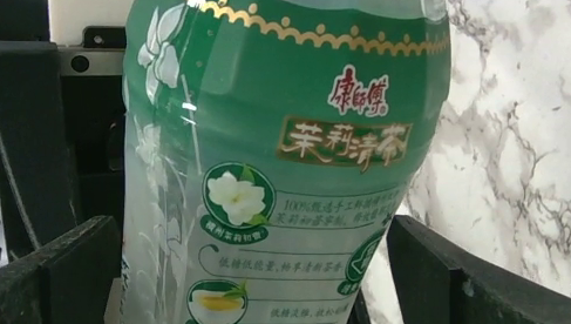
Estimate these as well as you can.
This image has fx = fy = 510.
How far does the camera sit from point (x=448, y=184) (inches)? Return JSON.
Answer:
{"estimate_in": 17.6}
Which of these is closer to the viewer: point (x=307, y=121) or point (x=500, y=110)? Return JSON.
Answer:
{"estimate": "point (x=307, y=121)"}
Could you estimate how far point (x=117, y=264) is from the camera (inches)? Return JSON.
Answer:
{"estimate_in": 5.7}
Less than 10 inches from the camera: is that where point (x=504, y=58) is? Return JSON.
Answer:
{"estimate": false}
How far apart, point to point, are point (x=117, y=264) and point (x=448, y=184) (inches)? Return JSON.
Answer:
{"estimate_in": 14.0}
